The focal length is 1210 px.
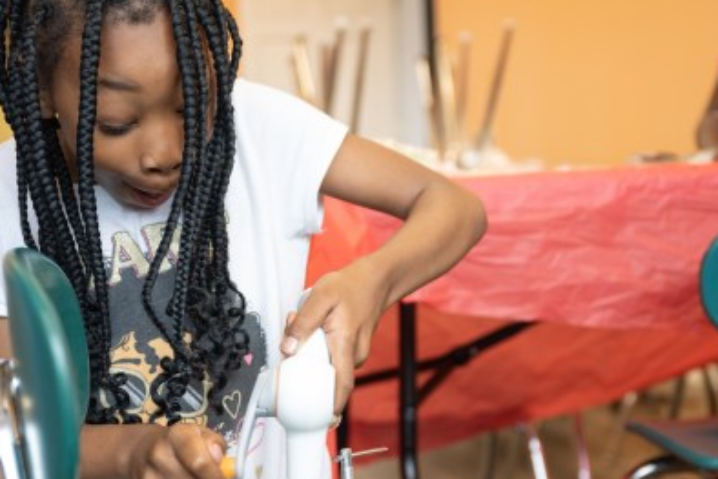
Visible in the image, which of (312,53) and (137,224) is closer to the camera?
(137,224)

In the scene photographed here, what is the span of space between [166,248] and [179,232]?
0.23ft

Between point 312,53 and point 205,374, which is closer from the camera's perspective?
point 205,374

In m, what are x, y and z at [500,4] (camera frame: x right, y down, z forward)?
(0.63, -1.05, 5.47)

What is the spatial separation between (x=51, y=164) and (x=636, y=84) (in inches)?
132

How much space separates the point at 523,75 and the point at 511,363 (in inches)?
134

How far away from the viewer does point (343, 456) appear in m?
0.77

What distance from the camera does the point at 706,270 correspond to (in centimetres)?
130

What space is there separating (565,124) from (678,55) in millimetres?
995

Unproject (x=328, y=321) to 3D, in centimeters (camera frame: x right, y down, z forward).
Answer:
(-2, 5, 76)

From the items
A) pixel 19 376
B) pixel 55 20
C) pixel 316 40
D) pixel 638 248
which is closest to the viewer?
pixel 19 376

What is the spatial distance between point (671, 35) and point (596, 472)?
5.21ft

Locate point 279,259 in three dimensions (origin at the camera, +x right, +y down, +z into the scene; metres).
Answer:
(-0.07, 0.02, 1.01)

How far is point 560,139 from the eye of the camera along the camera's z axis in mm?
4789

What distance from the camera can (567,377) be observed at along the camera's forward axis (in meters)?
2.02

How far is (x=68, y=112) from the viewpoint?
2.84 feet

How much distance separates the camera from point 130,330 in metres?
0.96

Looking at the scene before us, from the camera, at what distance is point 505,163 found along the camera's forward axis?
2.34 m

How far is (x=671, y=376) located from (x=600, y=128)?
2.37 m

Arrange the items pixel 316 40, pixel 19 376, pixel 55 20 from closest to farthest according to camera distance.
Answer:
pixel 19 376
pixel 55 20
pixel 316 40

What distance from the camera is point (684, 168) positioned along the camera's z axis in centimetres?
153

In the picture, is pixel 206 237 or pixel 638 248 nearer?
pixel 206 237

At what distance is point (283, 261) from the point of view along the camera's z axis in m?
1.02
